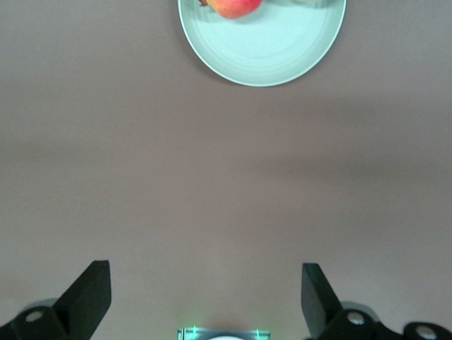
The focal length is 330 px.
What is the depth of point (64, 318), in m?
0.113
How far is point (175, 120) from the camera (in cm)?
51.3
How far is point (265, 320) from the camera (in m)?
0.645
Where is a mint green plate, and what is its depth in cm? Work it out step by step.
Position in the image: (264, 48)
Edges: (180, 17), (342, 17)
Apparent span = 342 − 180 = 162 px
Physical span ≈ 22.4 cm
Depth = focal length × physical span / apparent span = 330 × 22.4 / 162 = 45.6 cm
